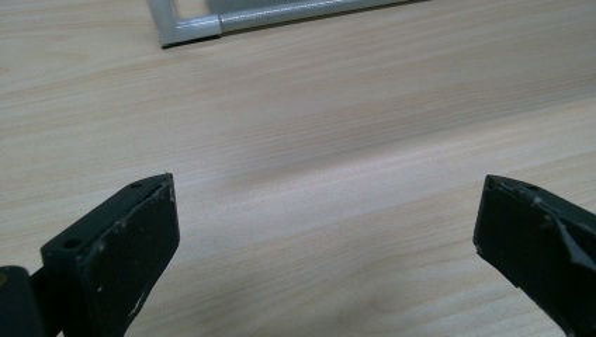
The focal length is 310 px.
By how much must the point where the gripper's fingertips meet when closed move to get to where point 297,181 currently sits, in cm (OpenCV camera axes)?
(-1.0, -0.2, 2.6)

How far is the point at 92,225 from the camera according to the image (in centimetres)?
6.3

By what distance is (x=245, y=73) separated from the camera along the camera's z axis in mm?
171

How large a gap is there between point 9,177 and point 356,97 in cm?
16.9

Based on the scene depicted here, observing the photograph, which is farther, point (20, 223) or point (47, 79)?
point (47, 79)

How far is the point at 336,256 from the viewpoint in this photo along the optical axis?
0.405ft

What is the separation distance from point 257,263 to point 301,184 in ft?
0.129

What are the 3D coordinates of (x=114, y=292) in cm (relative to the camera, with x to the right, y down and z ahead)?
(-3.8, 2.6, 6.3)

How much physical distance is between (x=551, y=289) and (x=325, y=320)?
7.1 cm

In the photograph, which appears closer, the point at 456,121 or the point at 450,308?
the point at 450,308

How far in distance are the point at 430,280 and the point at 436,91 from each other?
10.3 centimetres

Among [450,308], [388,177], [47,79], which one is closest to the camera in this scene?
[450,308]

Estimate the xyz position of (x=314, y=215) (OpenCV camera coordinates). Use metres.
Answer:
(0.007, 0.020, 0.132)

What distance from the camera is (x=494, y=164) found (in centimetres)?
14.7

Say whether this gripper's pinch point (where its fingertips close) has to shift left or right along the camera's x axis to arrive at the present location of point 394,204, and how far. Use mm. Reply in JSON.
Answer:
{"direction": "right", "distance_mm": 33}

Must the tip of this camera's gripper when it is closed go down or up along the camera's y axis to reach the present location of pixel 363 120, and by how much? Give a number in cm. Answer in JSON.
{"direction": "up", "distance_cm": 3.3}

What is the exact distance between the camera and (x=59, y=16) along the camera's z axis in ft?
0.624

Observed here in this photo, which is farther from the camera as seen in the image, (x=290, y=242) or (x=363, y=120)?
(x=363, y=120)

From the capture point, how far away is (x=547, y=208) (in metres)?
0.068

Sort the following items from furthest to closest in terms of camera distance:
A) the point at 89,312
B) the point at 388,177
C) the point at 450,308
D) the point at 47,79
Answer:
the point at 47,79 > the point at 388,177 > the point at 450,308 > the point at 89,312

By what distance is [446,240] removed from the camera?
0.128m

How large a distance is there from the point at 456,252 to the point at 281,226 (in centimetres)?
7.3

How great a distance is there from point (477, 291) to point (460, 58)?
0.135 meters

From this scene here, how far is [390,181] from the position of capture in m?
0.141

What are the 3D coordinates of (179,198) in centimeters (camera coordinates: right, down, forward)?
(-5.2, 1.3, 13.3)

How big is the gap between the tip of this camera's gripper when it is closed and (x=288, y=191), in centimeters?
2.7

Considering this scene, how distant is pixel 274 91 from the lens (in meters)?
0.165
